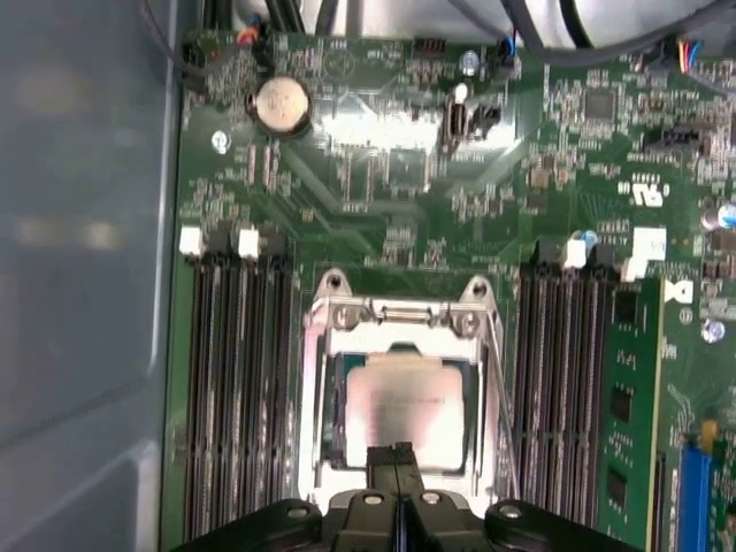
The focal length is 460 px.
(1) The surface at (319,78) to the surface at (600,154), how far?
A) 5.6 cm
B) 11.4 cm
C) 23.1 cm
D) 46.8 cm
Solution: B
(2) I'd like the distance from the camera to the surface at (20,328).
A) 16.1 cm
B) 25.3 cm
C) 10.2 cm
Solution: C
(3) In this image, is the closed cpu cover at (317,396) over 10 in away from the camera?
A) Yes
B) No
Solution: B
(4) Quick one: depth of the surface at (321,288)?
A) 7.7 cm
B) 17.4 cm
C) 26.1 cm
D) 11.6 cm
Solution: B
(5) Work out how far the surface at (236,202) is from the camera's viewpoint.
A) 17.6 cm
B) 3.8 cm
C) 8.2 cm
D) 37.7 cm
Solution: A
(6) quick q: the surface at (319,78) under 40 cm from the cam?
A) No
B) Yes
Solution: B
